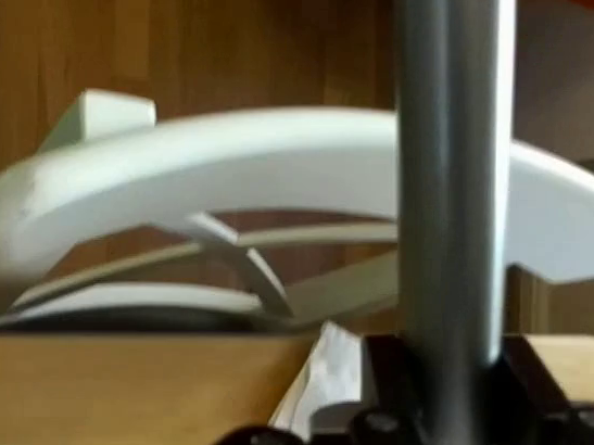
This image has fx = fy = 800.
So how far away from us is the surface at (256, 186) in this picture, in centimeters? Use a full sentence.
In camera coordinates, the surface at (256, 186) has a depth of 39.0 cm.
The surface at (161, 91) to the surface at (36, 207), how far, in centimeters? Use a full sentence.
The 3D distance between the surface at (161, 91) and the surface at (36, 207) comes to 107.9 cm.
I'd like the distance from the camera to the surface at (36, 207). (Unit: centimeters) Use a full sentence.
From the viewpoint of this photo, the surface at (36, 207) is 29.4 cm away.
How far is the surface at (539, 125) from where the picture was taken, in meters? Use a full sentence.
In this image, the depth of the surface at (539, 125) is roughly 1.554 m.
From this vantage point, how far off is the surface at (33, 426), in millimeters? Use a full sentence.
The surface at (33, 426) has a depth from the camera of 449 mm.
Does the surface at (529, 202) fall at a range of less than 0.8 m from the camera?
yep
